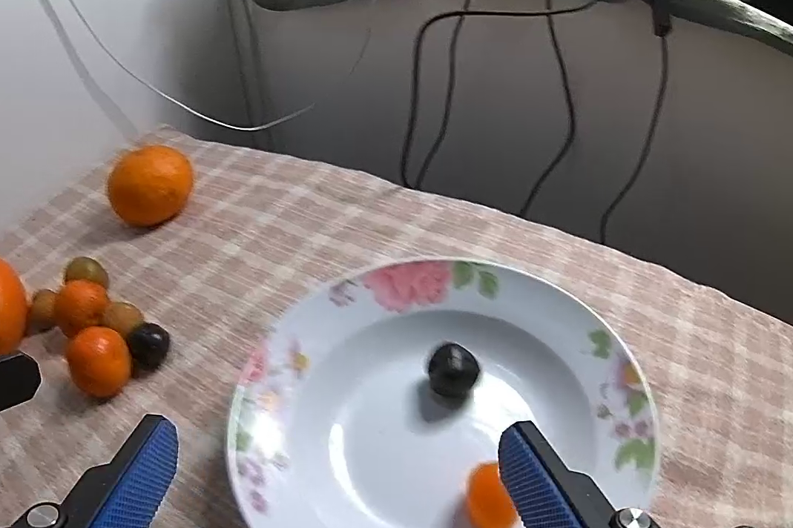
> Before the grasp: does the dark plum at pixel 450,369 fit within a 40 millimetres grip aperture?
yep
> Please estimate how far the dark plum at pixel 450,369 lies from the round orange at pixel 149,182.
I'd say 252 millimetres.
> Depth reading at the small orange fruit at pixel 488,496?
About 152 millimetres from the camera.
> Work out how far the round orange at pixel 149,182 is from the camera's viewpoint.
314 millimetres from the camera.
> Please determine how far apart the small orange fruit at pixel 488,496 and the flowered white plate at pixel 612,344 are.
I'd say 94 millimetres.
